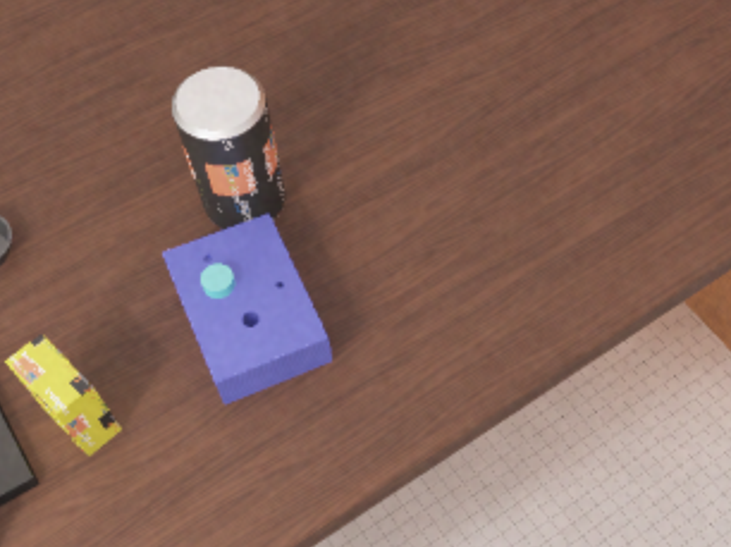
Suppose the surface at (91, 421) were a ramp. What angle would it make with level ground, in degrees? 90
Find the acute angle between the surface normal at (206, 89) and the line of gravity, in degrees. 0
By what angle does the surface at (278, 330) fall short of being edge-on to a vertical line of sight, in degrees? 90
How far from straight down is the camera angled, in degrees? 32
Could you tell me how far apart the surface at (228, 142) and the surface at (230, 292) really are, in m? 0.108
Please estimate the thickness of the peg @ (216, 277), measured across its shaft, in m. 0.023
